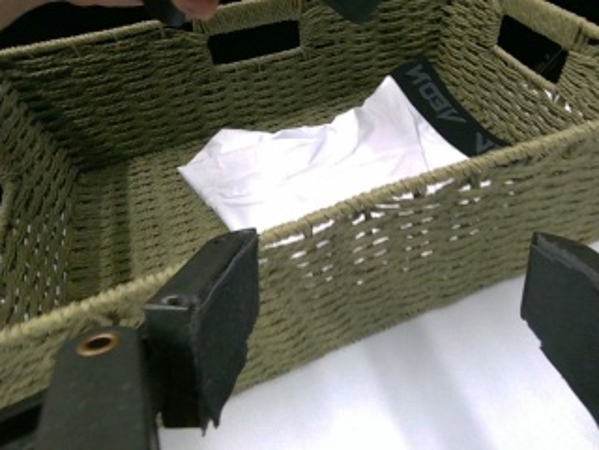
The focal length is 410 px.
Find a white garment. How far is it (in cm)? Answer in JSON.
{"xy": [268, 177], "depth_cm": 33.6}
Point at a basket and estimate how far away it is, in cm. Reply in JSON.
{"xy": [94, 109], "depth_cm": 33.5}
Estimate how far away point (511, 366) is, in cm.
23.7
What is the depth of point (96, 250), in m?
0.311
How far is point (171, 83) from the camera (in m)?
0.346
